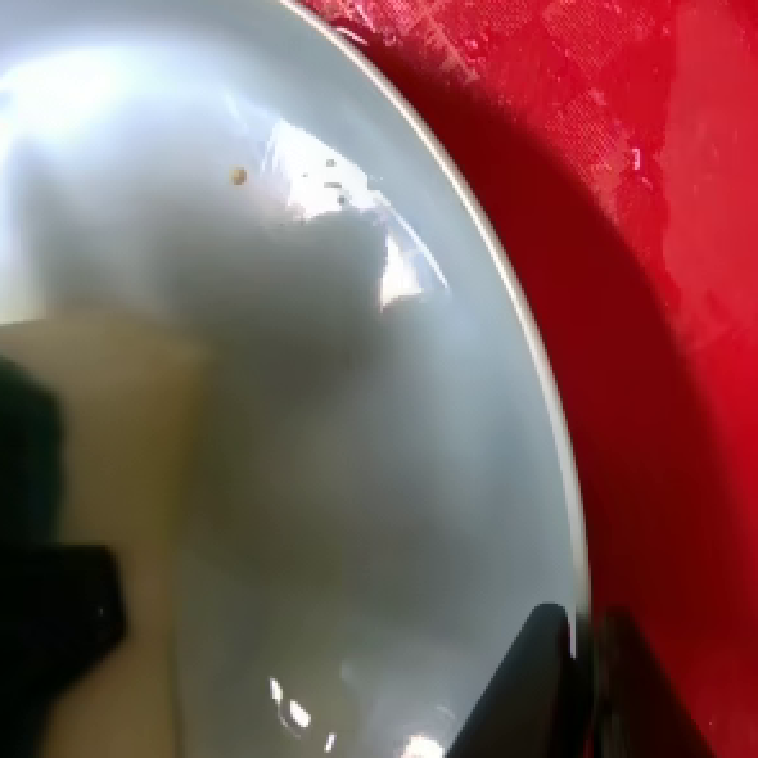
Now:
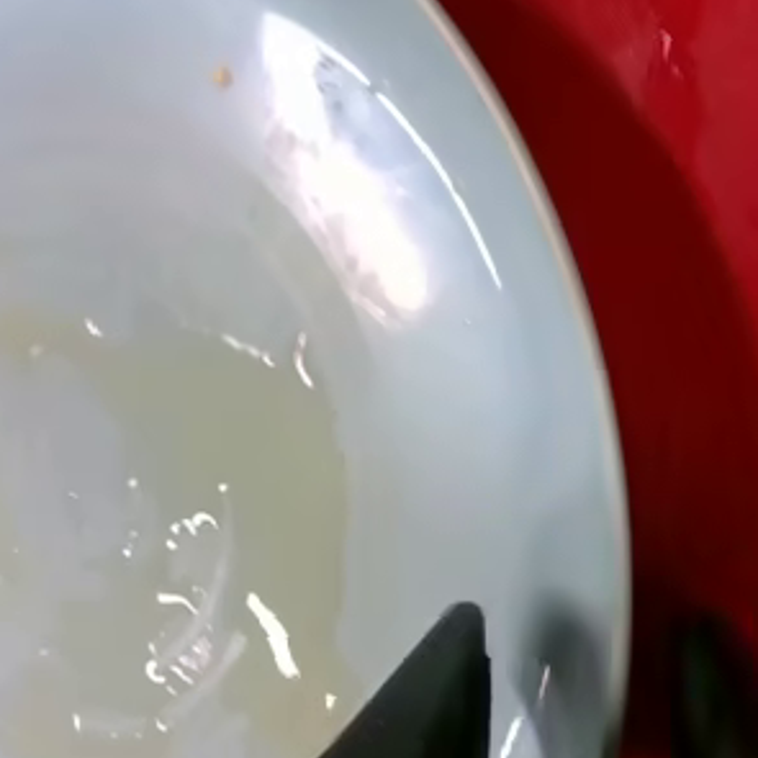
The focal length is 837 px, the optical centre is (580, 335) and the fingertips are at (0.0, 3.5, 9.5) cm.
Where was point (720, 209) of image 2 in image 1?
[679, 300]
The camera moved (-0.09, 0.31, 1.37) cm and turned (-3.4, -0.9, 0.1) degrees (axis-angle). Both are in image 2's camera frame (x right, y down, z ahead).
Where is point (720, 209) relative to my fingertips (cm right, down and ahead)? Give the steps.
In image 1: (679, 300)
Lens distortion: small
Corrected for the turn = (679, 300) rotated by (3.4, 0.9, -0.1) degrees = (693, 250)
Shift in y = 250 - 209 = 41 px
Pixels from centre = 250 - 335 = -85 px
Depth = (focal length * move down - pixels from centre * move ahead) / shift = (837 * 0.31 - (-85) * 1.37) / 41 = (259.47 - (-116.45)) / 41 = 375.92 / 41 = 9.2 cm
Right of the camera = (x - centre x) * depth / focal length = (720 - 580) * 9.2 / 837 = 1.5 cm
Down from the camera = (y - centre y) * depth / focal length = (209 - 335) * 9.2 / 837 = -1.4 cm
Offset = (right, down, depth) - fingertips = (1.5, -1.4, 9.2) - (0.0, 3.5, 9.5) = (1.5, -4.9, -0.3) cm
Is that point where the fingertips would close? no
